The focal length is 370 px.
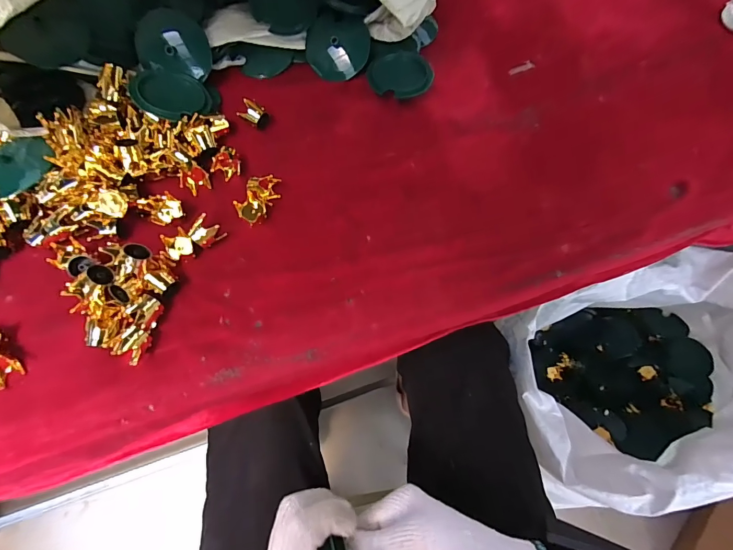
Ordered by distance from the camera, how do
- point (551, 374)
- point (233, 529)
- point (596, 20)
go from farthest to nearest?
1. point (551, 374)
2. point (596, 20)
3. point (233, 529)

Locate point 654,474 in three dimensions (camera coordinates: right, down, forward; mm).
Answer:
(354, 246, 458)

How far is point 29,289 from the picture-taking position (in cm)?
34.4

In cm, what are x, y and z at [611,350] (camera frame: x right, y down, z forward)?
(45.2, 13.8, 68.7)

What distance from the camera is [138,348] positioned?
1.018ft

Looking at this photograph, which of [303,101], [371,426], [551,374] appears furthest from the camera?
[371,426]

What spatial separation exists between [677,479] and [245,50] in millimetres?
723

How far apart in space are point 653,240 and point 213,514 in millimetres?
522

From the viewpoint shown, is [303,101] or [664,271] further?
[664,271]

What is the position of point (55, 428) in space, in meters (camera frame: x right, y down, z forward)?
(-0.250, 0.123, 0.298)

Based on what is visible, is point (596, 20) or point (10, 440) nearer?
point (10, 440)

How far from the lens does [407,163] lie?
392mm

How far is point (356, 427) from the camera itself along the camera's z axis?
99.3cm

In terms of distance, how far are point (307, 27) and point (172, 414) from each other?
439 mm

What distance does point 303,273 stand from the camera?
1.143 feet

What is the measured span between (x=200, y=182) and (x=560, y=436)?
0.509 metres

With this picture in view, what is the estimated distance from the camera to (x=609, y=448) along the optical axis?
0.578 m

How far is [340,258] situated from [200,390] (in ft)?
0.543

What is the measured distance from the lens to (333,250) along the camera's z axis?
35.8 cm

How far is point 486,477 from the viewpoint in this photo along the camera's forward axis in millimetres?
366

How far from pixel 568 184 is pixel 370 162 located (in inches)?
8.15

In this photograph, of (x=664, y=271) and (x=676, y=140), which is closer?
(x=676, y=140)

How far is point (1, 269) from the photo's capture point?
13.62 inches
